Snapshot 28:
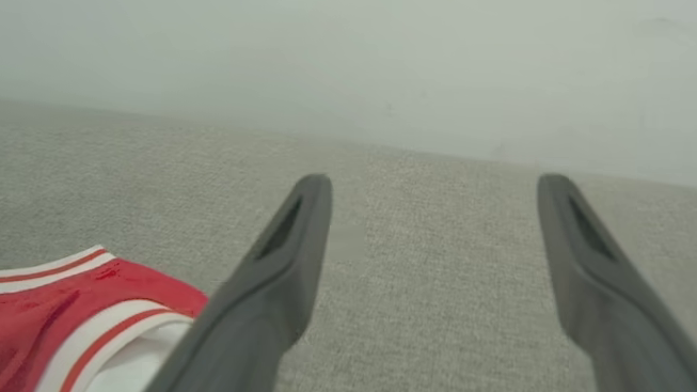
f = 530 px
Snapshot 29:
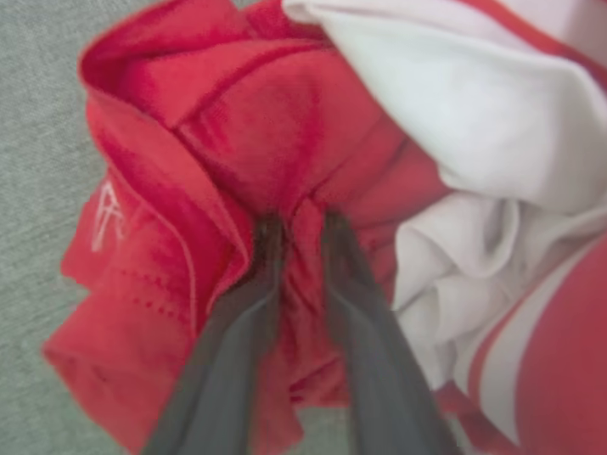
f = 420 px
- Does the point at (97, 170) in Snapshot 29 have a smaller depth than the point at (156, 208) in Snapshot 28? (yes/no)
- Yes.
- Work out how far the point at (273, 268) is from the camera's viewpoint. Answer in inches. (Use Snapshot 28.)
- ~3.4 in.
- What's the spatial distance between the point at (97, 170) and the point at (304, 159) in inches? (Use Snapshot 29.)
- ~2.3 in.
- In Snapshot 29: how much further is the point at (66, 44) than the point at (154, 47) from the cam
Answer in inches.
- ~0.9 in.
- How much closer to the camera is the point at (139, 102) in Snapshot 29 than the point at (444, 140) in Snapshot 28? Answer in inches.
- 19.7 in.
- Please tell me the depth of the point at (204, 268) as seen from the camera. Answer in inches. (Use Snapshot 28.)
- ~10.8 in.
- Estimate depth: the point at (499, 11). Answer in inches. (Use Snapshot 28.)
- ~19.3 in.
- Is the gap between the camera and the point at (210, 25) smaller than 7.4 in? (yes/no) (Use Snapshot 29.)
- Yes.
